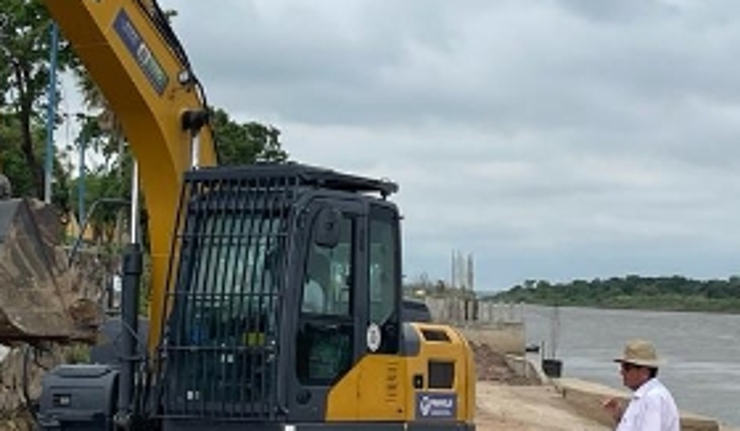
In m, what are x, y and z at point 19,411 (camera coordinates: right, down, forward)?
(-4.31, 2.41, 21.33)

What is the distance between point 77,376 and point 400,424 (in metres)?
2.22

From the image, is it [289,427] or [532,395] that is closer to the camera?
[289,427]

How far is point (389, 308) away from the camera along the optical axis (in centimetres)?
1205

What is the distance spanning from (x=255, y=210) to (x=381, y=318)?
1.17m

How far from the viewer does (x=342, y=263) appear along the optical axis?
11.8 m

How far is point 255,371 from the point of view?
447 inches

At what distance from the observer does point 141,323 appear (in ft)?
38.5

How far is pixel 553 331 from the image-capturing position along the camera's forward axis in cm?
7733

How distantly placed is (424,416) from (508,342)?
48873 mm

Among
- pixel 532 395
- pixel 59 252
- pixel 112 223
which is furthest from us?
pixel 532 395

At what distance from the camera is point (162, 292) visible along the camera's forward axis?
11.8 meters

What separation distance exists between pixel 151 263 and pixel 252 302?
0.98m

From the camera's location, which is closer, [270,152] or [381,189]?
[381,189]

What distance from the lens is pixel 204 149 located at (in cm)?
1257

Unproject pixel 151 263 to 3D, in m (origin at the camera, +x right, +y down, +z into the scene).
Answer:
(-1.51, 0.33, 12.06)

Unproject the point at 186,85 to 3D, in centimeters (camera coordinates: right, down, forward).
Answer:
(-132, -93, 1247)

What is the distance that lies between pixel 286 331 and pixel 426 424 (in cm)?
153

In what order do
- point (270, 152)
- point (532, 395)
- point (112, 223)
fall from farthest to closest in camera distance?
point (270, 152) → point (532, 395) → point (112, 223)

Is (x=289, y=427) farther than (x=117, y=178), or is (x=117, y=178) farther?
(x=117, y=178)

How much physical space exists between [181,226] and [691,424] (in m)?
21.1

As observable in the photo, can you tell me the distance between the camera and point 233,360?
1143 centimetres

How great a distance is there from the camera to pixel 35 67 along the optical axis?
36659mm
